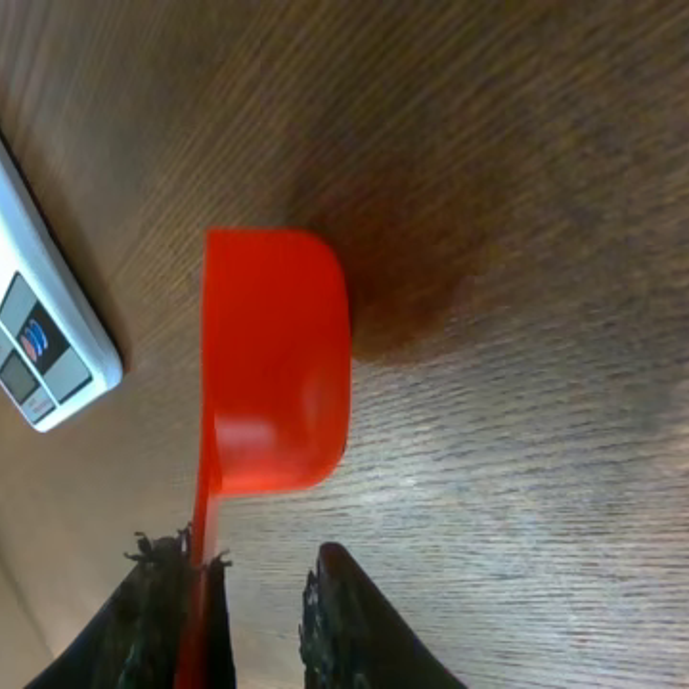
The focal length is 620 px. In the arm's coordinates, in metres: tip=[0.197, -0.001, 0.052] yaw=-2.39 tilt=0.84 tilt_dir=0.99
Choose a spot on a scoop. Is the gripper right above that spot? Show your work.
Scoop: pixel (274, 305)
Where the gripper would land: (483, 389)
Offset right in the image ≈ -0.030 m
Offset up in the image ≈ 0.021 m
Image right, in the arm's axes = (cos(yaw), sin(yaw)) = (cos(-2.39), sin(-2.39)) = (-0.731, -0.683)
Image up, in the arm's axes = (-sin(yaw), cos(yaw)) = (0.683, -0.731)
Move = offset right * image right + offset up * image up = -0.030 * (-0.731, -0.683) + 0.021 * (0.683, -0.731) = (0.036, 0.005) m
New position = tip + move = (0.197, -0.001) + (0.036, 0.005) = (0.233, 0.004) m
Length of the move = sqrt(0.036^2 + 0.005^2) = 0.036 m
Lined up (within 0.02 m)? 0.036 >= 0.02, so no
